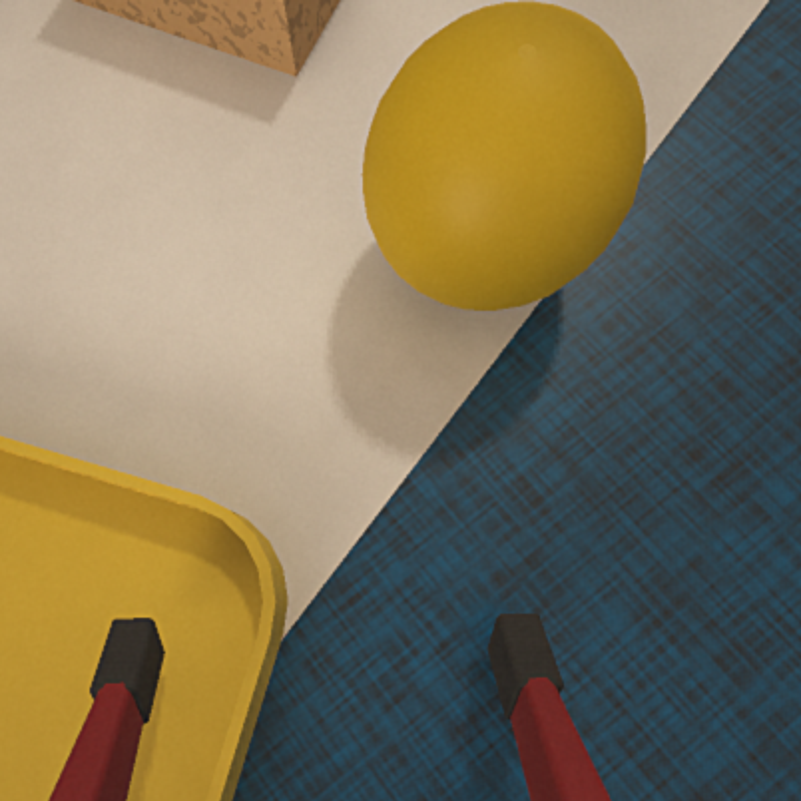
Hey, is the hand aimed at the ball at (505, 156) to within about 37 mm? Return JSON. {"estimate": false}
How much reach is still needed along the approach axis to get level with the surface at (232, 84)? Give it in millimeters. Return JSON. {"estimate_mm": 131}
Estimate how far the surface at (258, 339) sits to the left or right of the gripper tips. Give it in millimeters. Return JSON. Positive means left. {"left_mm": 17}
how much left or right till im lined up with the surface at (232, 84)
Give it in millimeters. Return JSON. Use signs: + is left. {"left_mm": 27}
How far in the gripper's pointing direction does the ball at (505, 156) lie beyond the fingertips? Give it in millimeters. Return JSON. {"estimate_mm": 36}
